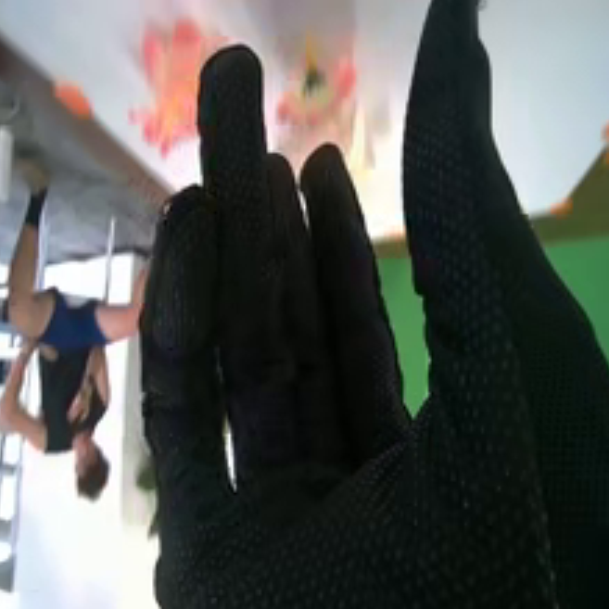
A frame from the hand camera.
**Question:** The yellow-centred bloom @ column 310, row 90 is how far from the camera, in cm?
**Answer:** 16.3 cm

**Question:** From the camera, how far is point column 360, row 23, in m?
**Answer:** 0.136 m

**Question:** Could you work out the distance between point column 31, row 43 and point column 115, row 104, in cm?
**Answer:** 3.5 cm

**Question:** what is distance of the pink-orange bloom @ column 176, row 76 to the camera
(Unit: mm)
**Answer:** 158 mm

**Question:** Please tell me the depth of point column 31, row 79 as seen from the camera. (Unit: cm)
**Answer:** 16.1 cm

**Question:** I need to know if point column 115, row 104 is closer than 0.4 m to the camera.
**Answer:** yes

